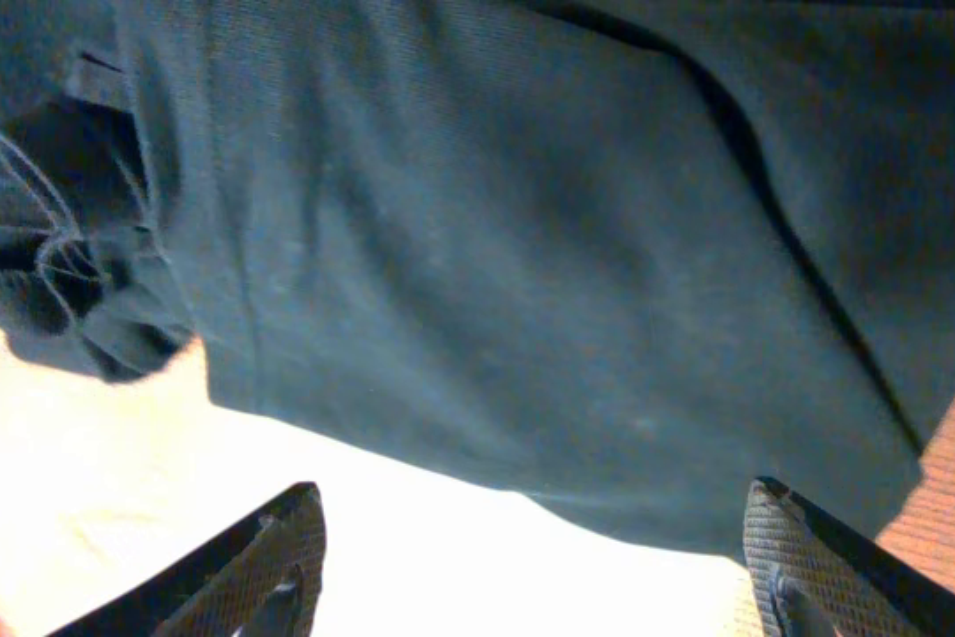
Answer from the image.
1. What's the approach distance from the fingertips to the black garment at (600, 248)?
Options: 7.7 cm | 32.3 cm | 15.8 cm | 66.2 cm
7.7 cm
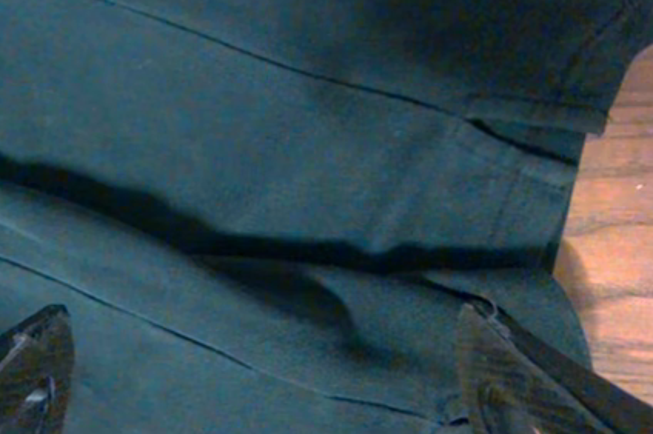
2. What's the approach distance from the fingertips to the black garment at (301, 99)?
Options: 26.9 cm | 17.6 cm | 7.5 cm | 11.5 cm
11.5 cm
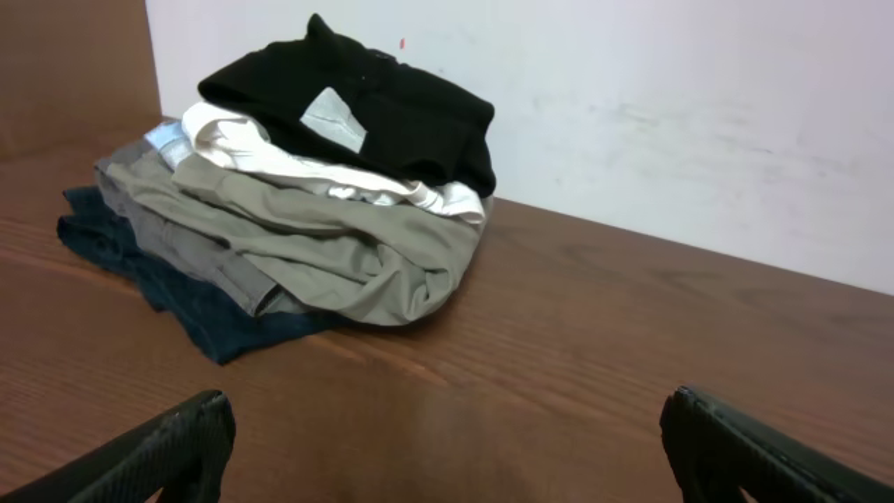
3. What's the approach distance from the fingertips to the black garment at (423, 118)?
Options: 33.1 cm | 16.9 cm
33.1 cm
